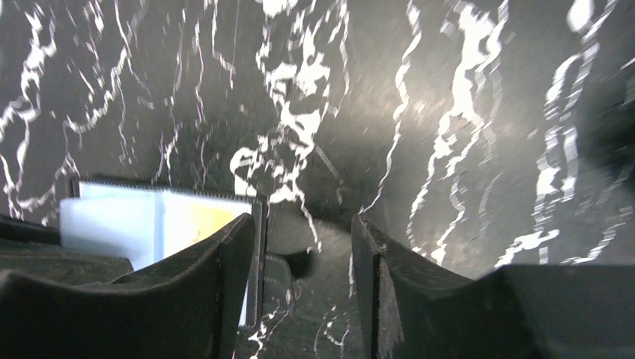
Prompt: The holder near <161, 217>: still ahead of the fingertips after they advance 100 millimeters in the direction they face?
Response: no

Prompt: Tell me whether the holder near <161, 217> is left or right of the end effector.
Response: left

